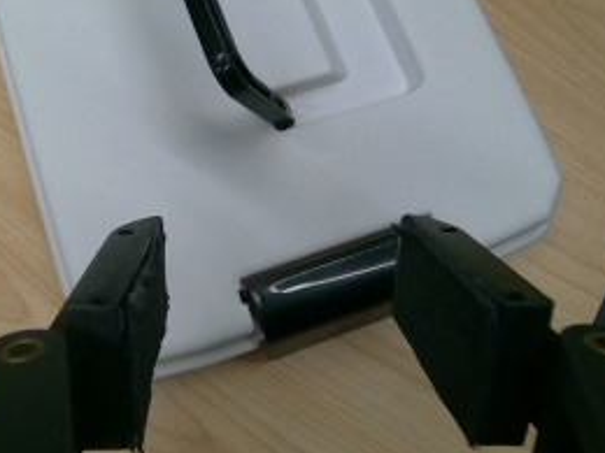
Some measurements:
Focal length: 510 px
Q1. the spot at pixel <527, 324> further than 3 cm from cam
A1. yes

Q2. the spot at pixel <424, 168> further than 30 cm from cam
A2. no

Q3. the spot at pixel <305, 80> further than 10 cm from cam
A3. yes

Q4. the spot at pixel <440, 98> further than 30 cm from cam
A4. no

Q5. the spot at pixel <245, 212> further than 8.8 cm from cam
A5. yes

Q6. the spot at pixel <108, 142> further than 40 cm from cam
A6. no

